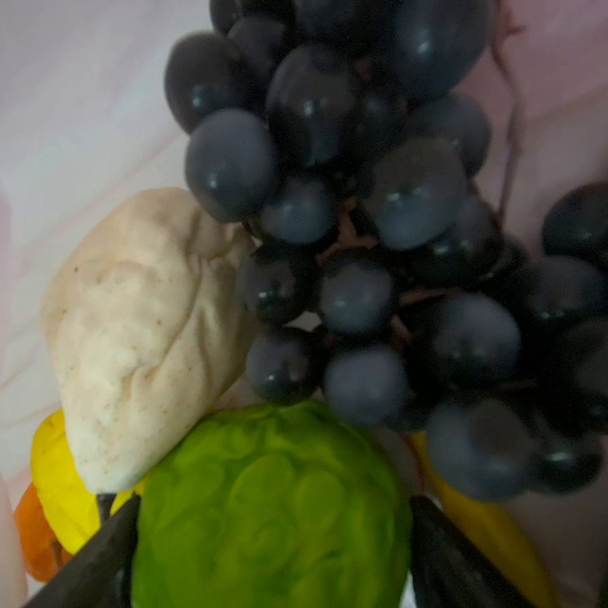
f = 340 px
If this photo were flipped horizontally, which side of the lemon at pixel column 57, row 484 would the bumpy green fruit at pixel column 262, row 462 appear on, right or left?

left

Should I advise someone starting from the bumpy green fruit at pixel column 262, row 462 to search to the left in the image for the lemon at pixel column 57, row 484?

yes

